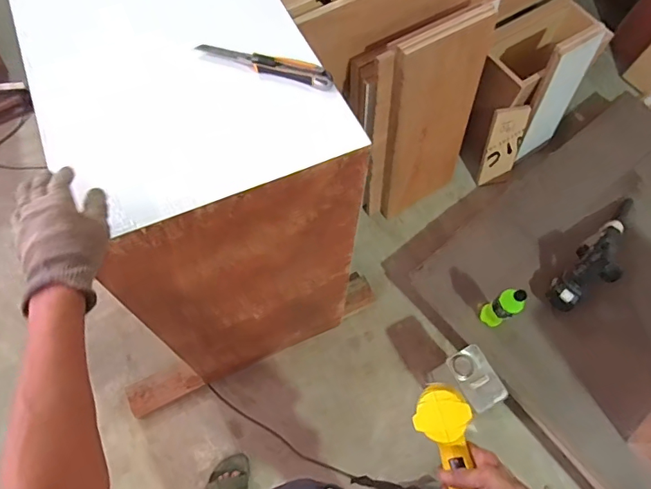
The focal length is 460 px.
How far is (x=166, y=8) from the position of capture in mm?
785

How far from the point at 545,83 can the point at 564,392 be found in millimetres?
926

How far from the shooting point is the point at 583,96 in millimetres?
1774

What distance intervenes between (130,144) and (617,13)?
6.944 feet

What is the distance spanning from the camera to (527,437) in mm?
1348

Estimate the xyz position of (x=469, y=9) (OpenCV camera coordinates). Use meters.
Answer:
(0.379, -0.620, 1.207)

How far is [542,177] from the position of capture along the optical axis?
172.3 centimetres

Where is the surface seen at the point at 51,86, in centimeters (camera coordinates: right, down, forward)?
(-41.1, -23.7, 68.5)

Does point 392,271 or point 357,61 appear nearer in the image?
point 357,61

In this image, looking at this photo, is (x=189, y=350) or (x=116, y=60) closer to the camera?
(x=116, y=60)

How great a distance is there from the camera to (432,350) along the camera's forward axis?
4.720ft

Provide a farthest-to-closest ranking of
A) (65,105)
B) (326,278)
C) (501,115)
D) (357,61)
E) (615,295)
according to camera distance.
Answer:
1. (501,115)
2. (615,295)
3. (357,61)
4. (326,278)
5. (65,105)

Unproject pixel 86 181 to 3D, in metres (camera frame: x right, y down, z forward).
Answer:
(-0.327, -0.086, 0.626)

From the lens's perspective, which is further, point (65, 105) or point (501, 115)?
point (501, 115)

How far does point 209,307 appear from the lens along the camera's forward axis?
2.938 feet

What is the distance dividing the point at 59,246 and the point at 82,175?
19.9 centimetres

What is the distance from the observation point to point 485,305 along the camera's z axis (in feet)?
4.450

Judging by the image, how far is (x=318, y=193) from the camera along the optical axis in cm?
71.0

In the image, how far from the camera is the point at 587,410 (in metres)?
1.286

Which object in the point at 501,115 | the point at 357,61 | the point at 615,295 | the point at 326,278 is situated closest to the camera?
the point at 326,278

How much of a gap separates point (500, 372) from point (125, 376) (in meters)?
1.105

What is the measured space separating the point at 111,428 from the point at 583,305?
139.3 centimetres

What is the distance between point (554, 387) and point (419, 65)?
0.970m
